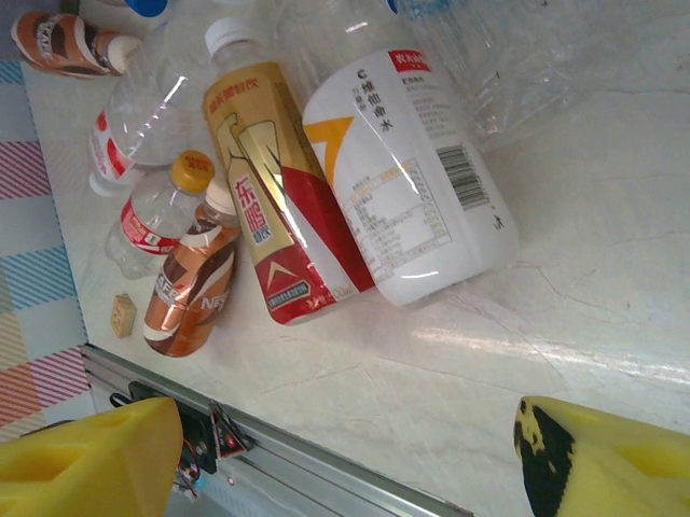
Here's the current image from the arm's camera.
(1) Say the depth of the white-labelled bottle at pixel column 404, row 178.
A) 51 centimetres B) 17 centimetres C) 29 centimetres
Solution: B
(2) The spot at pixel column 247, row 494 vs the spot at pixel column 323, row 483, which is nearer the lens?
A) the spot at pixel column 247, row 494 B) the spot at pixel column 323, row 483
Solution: B
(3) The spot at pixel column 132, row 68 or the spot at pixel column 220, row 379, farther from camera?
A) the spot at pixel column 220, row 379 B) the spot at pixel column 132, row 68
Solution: A
